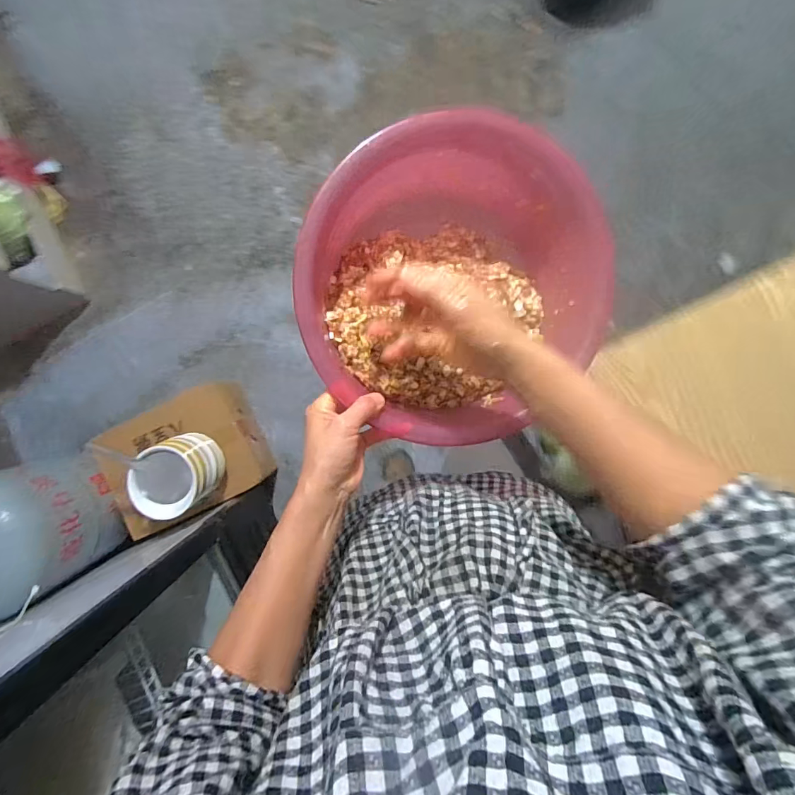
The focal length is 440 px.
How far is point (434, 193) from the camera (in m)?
0.404
